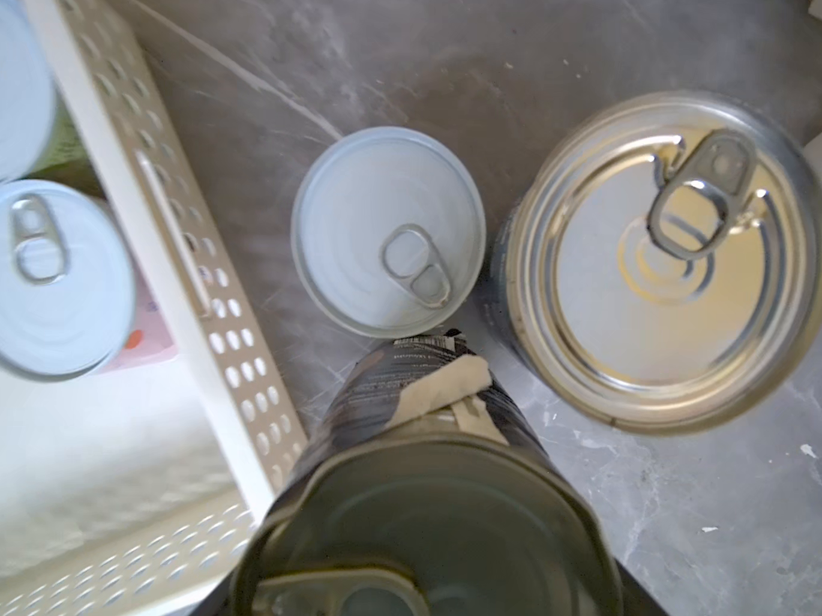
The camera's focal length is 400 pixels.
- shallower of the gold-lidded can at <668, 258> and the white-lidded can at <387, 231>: the gold-lidded can
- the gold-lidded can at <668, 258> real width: 8 centimeters
